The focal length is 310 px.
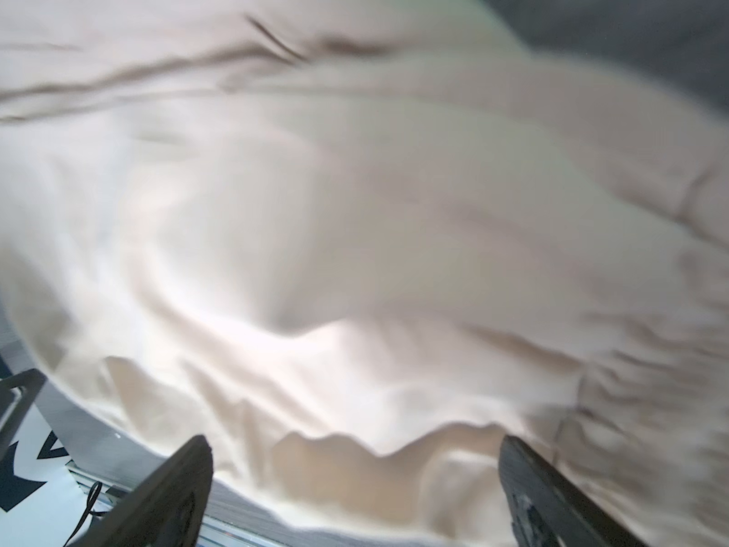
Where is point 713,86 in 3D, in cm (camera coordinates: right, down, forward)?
(8.5, -4.3, 7.8)

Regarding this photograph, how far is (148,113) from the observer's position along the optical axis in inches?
4.75

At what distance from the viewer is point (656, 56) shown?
0.080 m

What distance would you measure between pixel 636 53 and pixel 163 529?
0.530 feet

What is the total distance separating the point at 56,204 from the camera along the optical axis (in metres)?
0.169

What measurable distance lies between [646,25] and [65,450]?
3.176ft

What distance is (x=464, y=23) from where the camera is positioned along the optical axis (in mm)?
88

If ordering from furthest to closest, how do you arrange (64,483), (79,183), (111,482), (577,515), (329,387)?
(64,483) > (111,482) > (79,183) > (329,387) > (577,515)

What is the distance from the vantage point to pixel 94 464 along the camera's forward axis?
0.520 metres

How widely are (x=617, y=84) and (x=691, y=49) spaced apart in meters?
0.015

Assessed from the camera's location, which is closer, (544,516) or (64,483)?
(544,516)

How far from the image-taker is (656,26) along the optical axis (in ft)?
0.258

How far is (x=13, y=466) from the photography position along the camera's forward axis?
556 millimetres

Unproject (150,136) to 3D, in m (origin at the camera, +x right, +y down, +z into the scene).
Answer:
(-0.088, -0.053, 0.124)

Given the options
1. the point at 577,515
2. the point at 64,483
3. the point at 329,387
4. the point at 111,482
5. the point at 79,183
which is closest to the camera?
the point at 577,515

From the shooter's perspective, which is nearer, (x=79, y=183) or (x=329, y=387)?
(x=329, y=387)

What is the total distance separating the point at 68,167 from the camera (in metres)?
0.154

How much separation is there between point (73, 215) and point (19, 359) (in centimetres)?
55.4

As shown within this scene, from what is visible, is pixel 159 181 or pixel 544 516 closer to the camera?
pixel 544 516

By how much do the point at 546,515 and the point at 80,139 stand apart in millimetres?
222

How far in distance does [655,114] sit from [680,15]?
0.79 inches

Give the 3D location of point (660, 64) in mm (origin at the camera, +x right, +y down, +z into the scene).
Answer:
(75, -49, 80)

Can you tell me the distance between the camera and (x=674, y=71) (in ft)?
0.261
